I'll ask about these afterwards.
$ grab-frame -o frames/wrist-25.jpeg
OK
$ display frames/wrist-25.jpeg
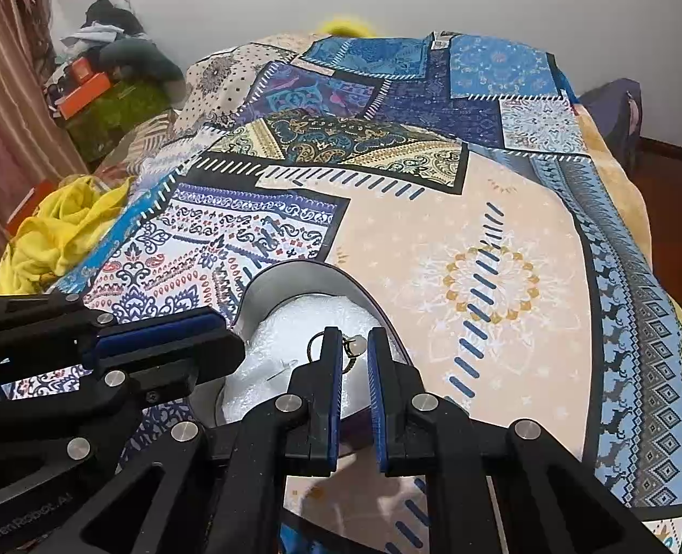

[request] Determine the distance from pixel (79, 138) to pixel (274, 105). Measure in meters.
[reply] 1.549 m
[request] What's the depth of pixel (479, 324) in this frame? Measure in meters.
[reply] 0.155 m
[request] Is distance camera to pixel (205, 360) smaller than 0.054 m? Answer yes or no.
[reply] no
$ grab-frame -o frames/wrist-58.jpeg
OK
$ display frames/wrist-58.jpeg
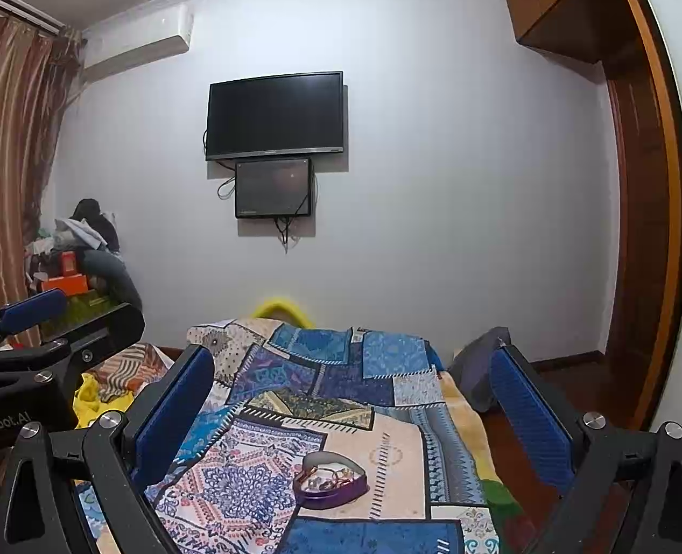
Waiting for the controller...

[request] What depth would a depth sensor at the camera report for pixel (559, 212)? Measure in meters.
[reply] 1.594 m
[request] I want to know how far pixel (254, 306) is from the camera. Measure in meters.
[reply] 1.744 m
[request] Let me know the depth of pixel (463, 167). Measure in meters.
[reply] 1.577 m
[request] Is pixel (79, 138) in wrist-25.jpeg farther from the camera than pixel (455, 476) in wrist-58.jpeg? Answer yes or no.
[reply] yes
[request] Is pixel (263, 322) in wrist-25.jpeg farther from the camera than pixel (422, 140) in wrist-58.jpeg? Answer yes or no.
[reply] no
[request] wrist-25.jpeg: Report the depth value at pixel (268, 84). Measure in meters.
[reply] 0.478 m
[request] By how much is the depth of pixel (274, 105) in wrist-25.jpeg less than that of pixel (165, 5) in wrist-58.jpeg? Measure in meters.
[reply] 0.953 m
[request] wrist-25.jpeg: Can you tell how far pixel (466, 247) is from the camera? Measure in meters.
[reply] 0.189 m
